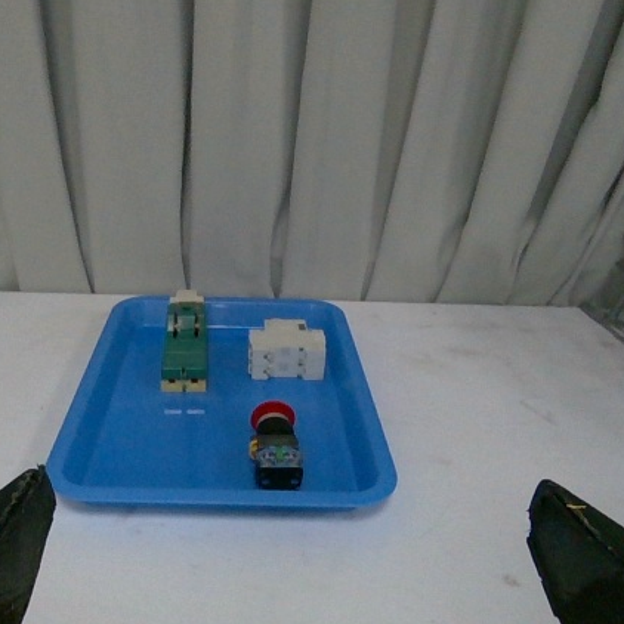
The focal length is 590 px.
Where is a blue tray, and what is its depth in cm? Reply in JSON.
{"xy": [135, 444], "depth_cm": 51.6}
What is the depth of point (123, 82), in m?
0.613
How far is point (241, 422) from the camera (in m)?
0.542
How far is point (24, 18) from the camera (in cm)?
58.0
